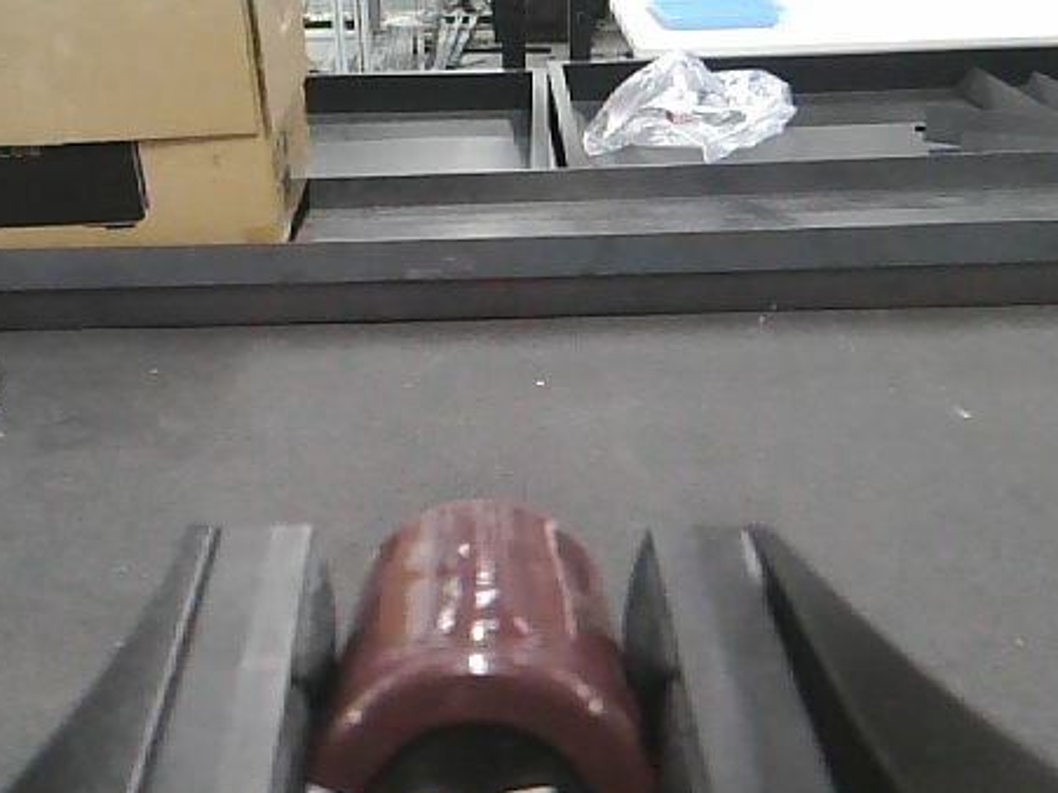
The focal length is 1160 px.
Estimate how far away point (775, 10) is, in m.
2.003
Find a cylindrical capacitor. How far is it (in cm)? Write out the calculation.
Pixel: (479, 733)
Opposite edges: (334, 699), (629, 699)
Size in pixels = 629 − 334 = 295 px
Physical size ≈ 2.2 cm
Depth = focal length × physical size ÷ size in pixels = 1160 × 2.2 ÷ 295 = 8.7 cm
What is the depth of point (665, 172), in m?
1.135
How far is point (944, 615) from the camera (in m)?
0.635
